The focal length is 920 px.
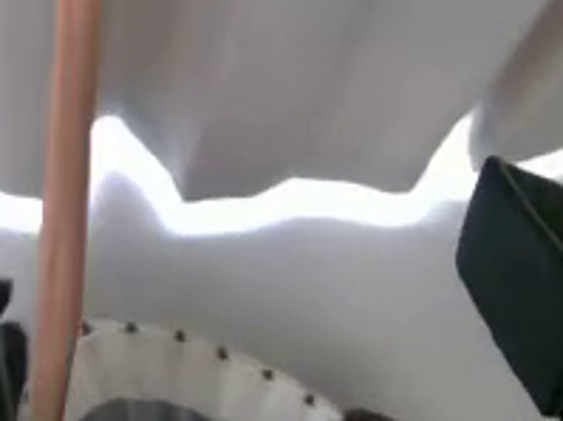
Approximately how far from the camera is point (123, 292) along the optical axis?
114.6 centimetres

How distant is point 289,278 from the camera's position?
1.220 m

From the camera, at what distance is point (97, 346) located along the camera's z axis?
0.692m

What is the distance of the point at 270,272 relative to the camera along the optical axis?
121.3 cm

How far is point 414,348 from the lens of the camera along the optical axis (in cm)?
123.4

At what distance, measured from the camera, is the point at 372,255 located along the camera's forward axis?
4.132ft

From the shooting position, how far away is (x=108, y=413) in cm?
80.2

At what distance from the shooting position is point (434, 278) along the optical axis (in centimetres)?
127.4

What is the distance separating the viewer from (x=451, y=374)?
123.6cm
